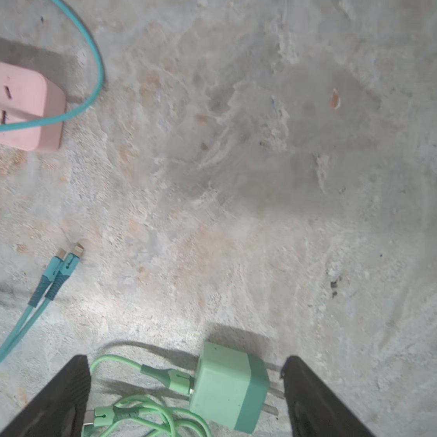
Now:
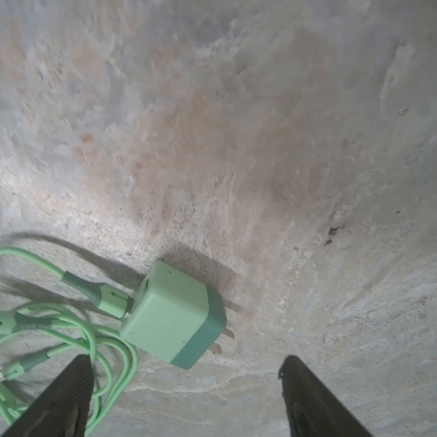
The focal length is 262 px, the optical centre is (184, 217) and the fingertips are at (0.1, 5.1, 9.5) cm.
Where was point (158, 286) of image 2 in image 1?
[208, 362]
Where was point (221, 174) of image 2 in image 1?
[231, 267]
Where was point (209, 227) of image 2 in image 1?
[236, 306]
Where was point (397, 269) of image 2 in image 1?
[410, 301]
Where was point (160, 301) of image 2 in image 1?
[212, 373]
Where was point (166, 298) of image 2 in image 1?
[216, 369]
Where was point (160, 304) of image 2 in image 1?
[213, 376]
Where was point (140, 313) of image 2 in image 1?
[200, 387]
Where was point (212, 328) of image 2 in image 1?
[259, 389]
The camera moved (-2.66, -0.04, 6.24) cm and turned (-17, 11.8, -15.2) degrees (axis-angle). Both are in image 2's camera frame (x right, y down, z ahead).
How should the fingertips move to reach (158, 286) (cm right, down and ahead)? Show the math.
Match in image 1: (208, 362)
Lens distortion: small, but non-square pixels can throw off triangulation
Estimated depth ≈ 13.0 cm
Right of the camera ≈ -1.3 cm
Down from the camera ≈ 3.2 cm
Offset = (right, down, depth) - fingertips = (-1.3, 3.2, 13.0) - (0.1, 5.1, 9.5) = (-1.4, -1.9, 3.5) cm
If I closed now, would that point be between the fingertips? no
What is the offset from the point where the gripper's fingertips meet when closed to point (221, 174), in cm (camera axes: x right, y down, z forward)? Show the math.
Match in image 1: (231, 267)
Lens distortion: small
With the camera's turn undone = (231, 267) rotated by (17, -11.8, 15.2) degrees = (172, 192)
Parallax in x = 172 - 221 = -49 px
Pixels from centre = 172 - 184 = -12 px
Depth = (focal length · move right - pixels from centre · move ahead) / parallax = (262 · (-2.66) - (-12) · 6.24) / (-49) = (-696.92 - (-74.88)) / (-49) = -622.04 / (-49) = 12.7 cm
Right of the camera ≈ 1.8 cm
Down from the camera ≈ -1.9 cm
Offset = (right, down, depth) - fingertips = (1.8, -1.9, 12.7) - (0.1, 5.1, 9.5) = (1.7, -7.0, 3.2) cm
If I closed now, would that point be between the fingertips? no
